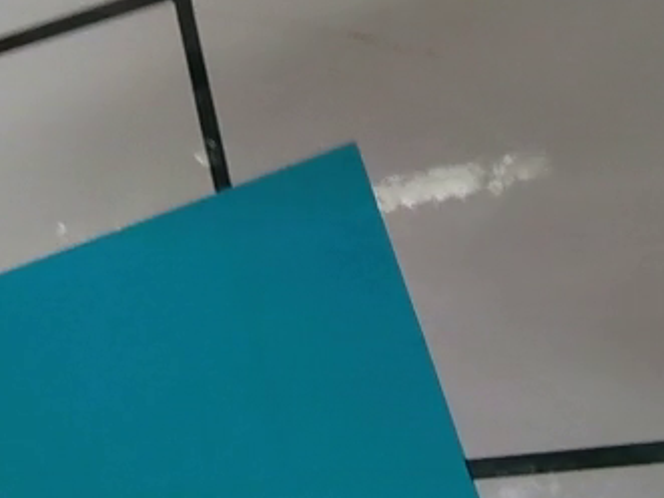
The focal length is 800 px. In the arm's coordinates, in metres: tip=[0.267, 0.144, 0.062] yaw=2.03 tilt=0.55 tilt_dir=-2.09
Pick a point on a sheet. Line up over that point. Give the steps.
Sheet: pixel (149, 436)
Going straight down, the gripper lands at: (439, 346)
Error right in the picture ~ -0.062 m
Error up in the picture ~ -0.023 m
Picture right, in the arm's axes = (cos(yaw), sin(yaw)) = (cos(2.03), sin(2.03)) = (-0.443, 0.896)
Picture up, in the arm's axes = (-sin(yaw), cos(yaw)) = (-0.896, -0.443)
Move = error right * picture right + error up * picture up = -0.062 * (-0.443, 0.896) + (-0.023) * (-0.896, -0.443) = (0.048, -0.045) m
Goal = tip + move = (0.267, 0.144) + (0.048, -0.045) = (0.315, 0.099) m
Length of the move = sqrt(0.048**2 + (-0.045)**2) = 0.066 m
Already lined up (within 0.02 m)? 0.066 >= 0.02, so no
